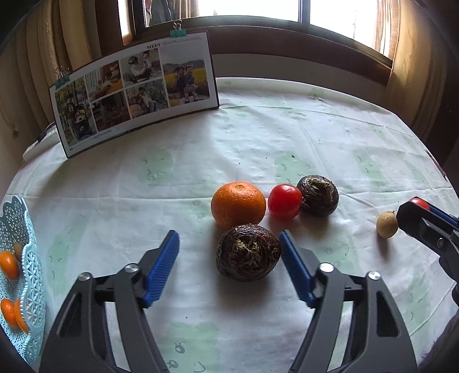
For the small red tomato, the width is 2.7 cm.
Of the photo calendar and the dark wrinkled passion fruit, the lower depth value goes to the dark wrinkled passion fruit.
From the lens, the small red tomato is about 12.9 cm away.
